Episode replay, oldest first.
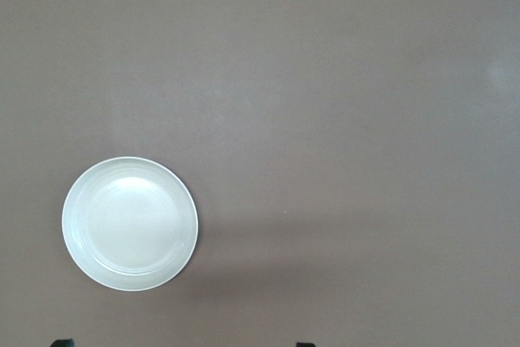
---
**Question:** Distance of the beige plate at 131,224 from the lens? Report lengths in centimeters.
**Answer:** About 56.3 cm

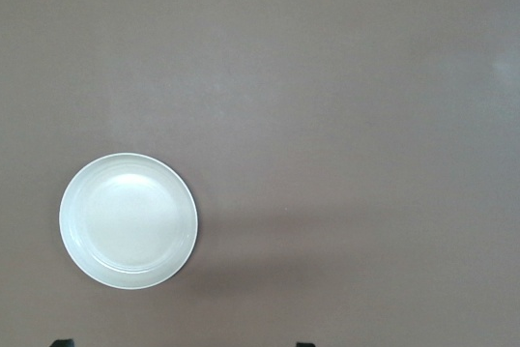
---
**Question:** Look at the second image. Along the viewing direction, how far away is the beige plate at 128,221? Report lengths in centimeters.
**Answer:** About 55.5 cm

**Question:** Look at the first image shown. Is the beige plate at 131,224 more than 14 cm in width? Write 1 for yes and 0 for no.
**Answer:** 1

